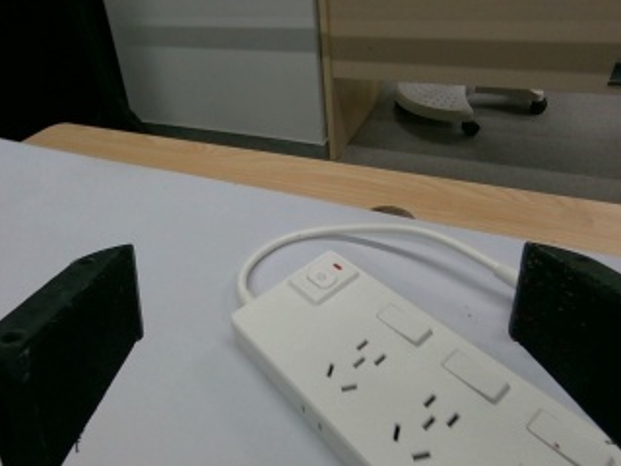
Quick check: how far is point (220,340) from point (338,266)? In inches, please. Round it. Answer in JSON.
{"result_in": 4}
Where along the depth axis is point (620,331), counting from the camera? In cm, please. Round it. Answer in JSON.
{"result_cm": 8}
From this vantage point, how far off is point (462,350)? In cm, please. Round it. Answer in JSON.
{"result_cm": 22}
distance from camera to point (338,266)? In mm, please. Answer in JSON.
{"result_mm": 276}
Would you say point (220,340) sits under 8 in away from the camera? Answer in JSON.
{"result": false}
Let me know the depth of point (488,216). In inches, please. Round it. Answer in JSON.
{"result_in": 15}
